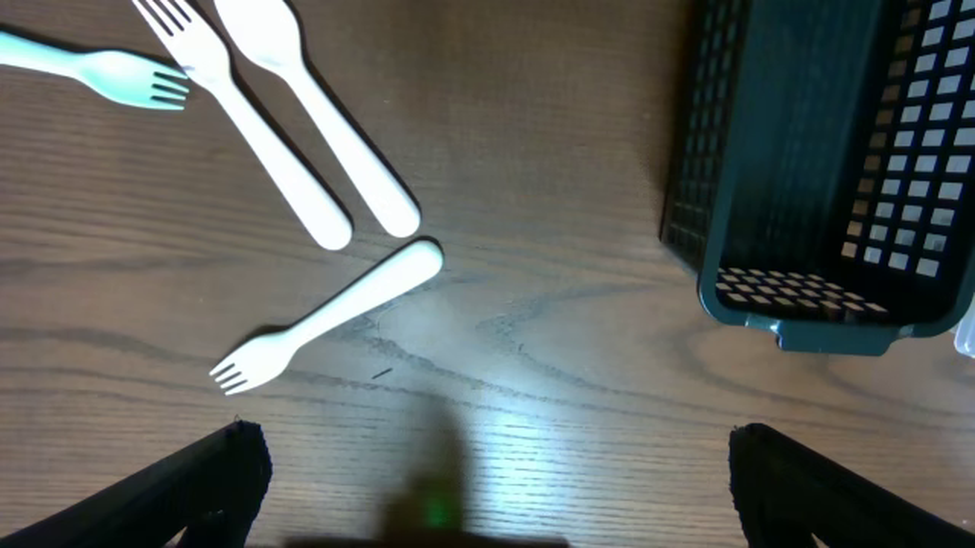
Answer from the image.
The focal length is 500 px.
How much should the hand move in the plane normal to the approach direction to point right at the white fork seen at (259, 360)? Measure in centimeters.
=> 13.9 left and 10.4 down
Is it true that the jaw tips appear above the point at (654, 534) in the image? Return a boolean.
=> True
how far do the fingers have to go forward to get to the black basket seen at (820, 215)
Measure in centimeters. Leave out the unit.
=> 21.1
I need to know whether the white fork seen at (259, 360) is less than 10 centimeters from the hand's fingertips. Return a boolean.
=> False
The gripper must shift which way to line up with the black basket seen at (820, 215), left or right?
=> right
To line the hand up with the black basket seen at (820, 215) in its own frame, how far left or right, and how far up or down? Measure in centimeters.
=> 19.8 right and 2.6 down
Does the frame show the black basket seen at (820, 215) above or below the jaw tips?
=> Above
